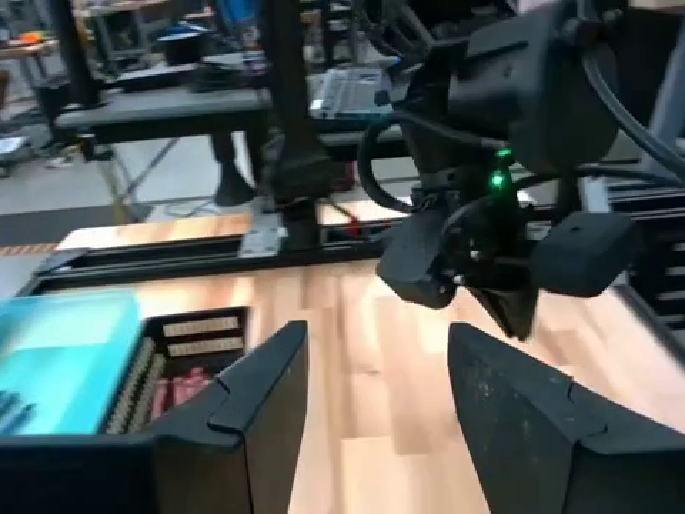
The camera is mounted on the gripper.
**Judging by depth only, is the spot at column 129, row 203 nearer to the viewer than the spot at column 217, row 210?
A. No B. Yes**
B

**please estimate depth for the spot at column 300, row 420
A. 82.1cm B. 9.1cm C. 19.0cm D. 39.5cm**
B

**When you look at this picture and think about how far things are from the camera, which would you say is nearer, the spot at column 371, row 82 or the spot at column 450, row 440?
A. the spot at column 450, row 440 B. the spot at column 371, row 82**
A

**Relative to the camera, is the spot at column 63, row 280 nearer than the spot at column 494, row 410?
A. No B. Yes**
A

